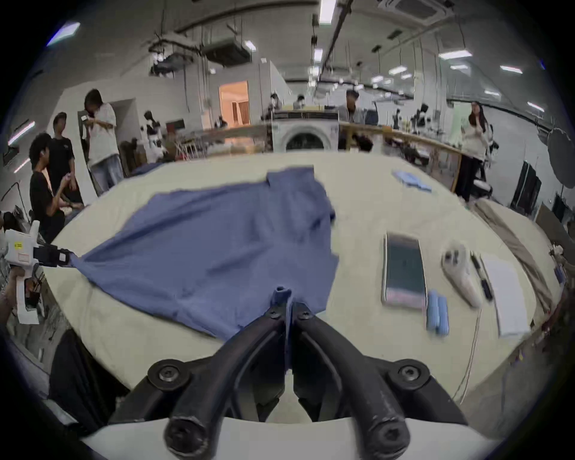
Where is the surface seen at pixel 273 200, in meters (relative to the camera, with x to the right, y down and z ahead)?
(-0.034, -0.074, 0.414)

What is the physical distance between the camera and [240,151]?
5.839 feet

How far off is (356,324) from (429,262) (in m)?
0.201

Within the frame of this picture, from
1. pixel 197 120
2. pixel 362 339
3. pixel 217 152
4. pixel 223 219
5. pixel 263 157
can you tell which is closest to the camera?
pixel 362 339

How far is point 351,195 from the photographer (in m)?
0.462

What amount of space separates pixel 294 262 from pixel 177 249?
0.773 feet

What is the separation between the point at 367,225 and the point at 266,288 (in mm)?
253

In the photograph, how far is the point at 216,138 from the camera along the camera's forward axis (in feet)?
4.889

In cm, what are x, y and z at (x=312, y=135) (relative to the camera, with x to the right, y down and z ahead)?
(22.2, -83.9, 135.9)

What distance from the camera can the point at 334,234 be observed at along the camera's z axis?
330mm

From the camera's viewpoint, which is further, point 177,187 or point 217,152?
point 217,152

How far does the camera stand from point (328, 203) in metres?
0.390

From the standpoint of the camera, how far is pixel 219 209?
0.405 metres

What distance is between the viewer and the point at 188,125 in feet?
15.370

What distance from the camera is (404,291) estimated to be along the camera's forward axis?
21.2 cm

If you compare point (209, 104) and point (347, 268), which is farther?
point (209, 104)

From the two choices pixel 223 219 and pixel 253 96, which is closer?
pixel 223 219

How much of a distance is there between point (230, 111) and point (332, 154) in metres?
6.364

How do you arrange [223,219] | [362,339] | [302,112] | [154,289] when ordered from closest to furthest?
1. [362,339]
2. [154,289]
3. [223,219]
4. [302,112]

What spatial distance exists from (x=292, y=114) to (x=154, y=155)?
11.707 feet

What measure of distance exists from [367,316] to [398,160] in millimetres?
1026

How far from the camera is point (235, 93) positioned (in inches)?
187.24

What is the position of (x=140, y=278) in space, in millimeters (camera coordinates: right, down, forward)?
(-267, 87, 226)
